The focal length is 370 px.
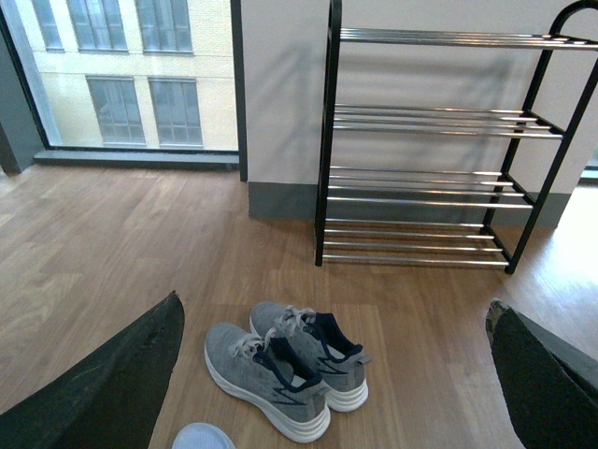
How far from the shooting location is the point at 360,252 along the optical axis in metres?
0.971

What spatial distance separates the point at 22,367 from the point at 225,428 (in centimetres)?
39.7

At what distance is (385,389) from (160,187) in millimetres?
1049

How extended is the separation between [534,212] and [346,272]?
44.9 cm

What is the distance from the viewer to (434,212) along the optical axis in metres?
1.071

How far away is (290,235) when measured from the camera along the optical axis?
1.051 m

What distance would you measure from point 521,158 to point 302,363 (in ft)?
2.764

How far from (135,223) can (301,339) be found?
2.473 feet

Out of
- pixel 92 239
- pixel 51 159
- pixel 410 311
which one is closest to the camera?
pixel 410 311

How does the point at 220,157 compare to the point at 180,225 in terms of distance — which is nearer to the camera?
the point at 180,225

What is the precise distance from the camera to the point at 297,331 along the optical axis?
0.600 m

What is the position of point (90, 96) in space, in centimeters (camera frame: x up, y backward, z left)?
(56.3, -156.7, 88.6)

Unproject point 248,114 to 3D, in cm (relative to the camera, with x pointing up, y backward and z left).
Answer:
(29.5, -95.5, 13.1)

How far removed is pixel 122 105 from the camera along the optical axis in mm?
1580

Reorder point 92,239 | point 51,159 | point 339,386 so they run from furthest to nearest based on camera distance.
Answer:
1. point 51,159
2. point 92,239
3. point 339,386

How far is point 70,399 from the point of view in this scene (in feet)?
0.206

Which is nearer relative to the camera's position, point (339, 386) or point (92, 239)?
point (339, 386)

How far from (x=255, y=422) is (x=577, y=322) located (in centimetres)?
68.8

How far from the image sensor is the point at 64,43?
1.467m

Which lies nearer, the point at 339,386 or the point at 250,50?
the point at 339,386

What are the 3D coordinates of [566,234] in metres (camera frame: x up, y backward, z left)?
(-0.013, -1.044, -0.756)

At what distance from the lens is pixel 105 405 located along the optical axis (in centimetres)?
6.7

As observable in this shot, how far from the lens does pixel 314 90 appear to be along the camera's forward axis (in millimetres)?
908
